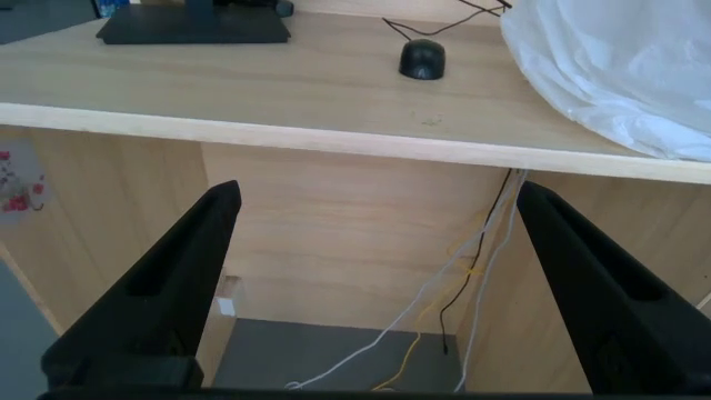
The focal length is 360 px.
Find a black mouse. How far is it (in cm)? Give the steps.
Position in the image: (423, 51)
Endpoints: (400, 59), (444, 59)
Span in pixels = 444 - 400 = 44 px
Actual span ~ 4.8 cm
Depth = focal length * actual span / span in pixels = 360 * 4.8 / 44 = 39.3 cm
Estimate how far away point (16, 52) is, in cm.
36.0
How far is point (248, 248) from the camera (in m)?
0.923
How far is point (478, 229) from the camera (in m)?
0.843
